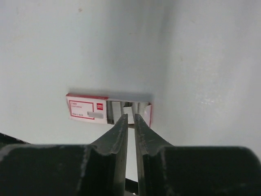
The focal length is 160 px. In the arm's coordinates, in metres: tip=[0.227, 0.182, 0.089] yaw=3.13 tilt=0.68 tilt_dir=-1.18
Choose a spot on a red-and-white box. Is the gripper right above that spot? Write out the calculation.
Red-and-white box: at (87, 109)
Where the gripper would land: (147, 98)
Error right in the image ≈ -0.087 m
Error up in the image ≈ -0.021 m
Image right, in the arm's axes = (cos(yaw), sin(yaw)) = (cos(3.13), sin(3.13)) = (-1.000, 0.012)
Image up, in the arm's axes = (-sin(yaw), cos(yaw)) = (-0.012, -1.000)
Move = error right · image right + error up · image up = -0.087 · (-1.000, 0.012) + (-0.021) · (-0.012, -1.000) = (0.087, 0.020) m
New position = tip + move = (0.227, 0.182) + (0.087, 0.020) = (0.314, 0.202) m
Distance to move = √(0.087² + 0.020²) = 0.089 m
Lined up (within 0.02 m)? 0.089 ≥ 0.02, so no
